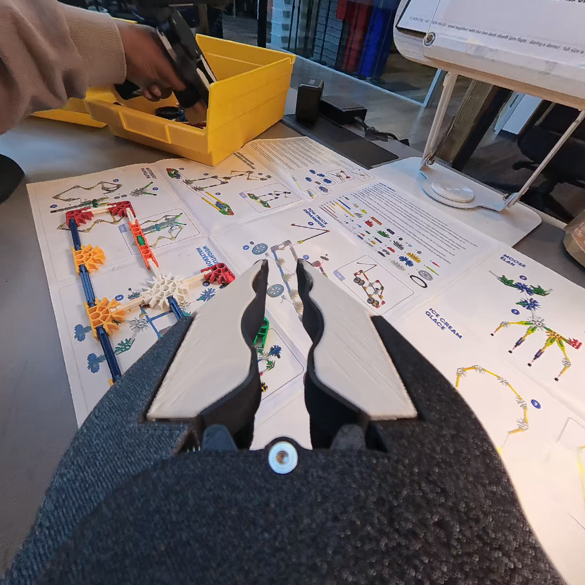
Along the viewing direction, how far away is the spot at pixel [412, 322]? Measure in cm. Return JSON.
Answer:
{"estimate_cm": 23.8}
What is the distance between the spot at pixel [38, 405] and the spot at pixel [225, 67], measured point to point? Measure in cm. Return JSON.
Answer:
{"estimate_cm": 63.6}
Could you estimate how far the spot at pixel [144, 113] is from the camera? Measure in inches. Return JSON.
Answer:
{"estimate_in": 13.7}
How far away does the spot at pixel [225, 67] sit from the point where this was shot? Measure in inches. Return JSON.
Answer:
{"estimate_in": 20.3}
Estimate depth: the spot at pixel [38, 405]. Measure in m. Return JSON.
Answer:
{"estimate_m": 0.162}
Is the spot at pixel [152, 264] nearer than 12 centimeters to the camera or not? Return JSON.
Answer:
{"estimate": false}
